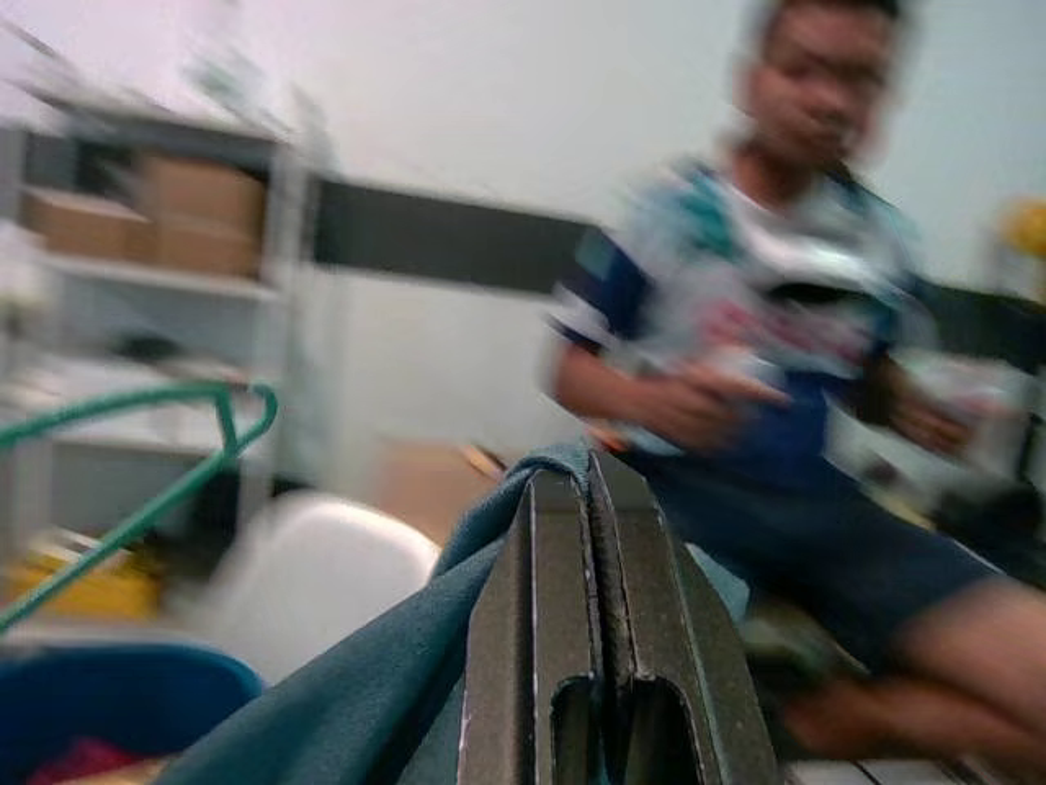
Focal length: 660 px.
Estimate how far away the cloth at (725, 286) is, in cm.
89.2
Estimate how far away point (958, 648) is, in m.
0.782
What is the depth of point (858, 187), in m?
0.901
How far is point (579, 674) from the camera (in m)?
0.066
